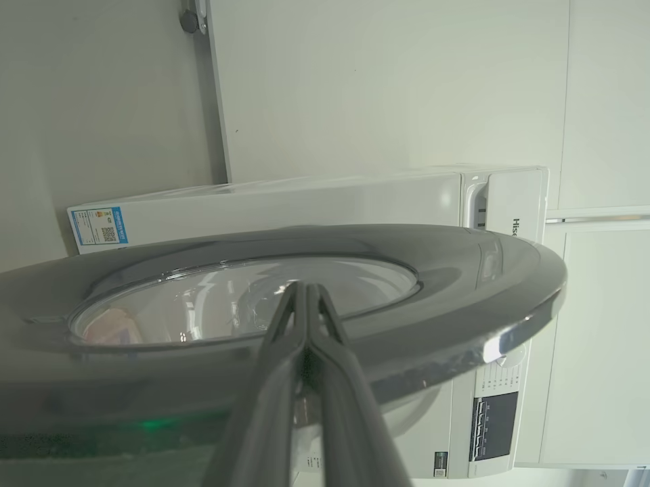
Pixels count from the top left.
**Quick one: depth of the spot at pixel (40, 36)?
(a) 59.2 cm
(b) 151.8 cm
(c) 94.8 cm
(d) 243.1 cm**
a

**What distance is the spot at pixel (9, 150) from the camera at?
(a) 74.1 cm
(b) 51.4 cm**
b

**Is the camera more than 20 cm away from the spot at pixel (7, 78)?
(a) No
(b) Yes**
b

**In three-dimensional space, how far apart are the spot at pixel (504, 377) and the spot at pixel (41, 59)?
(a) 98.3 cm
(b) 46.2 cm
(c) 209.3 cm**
a

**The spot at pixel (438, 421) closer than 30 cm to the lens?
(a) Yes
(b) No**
b

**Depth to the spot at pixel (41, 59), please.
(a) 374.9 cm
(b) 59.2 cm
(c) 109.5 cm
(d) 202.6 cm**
b

